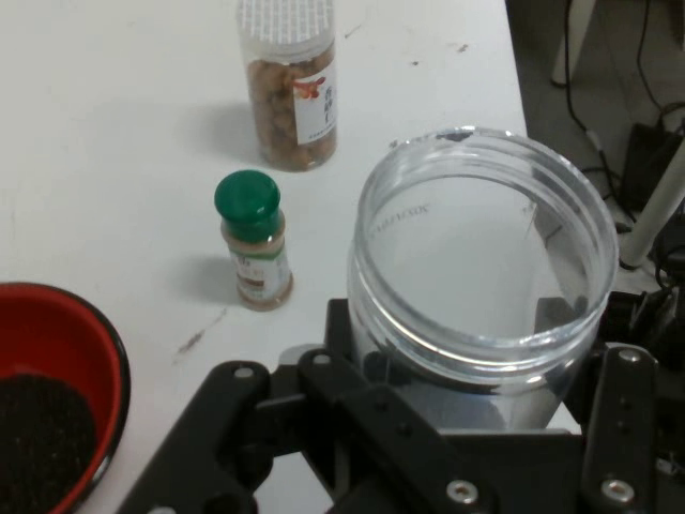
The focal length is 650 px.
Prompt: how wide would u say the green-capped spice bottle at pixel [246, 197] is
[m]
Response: 0.03

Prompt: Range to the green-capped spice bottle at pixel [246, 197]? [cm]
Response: 35

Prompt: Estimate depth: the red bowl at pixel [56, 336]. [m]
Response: 0.39

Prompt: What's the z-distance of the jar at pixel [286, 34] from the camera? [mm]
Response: 405

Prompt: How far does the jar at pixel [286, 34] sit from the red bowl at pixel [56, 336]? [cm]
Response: 23

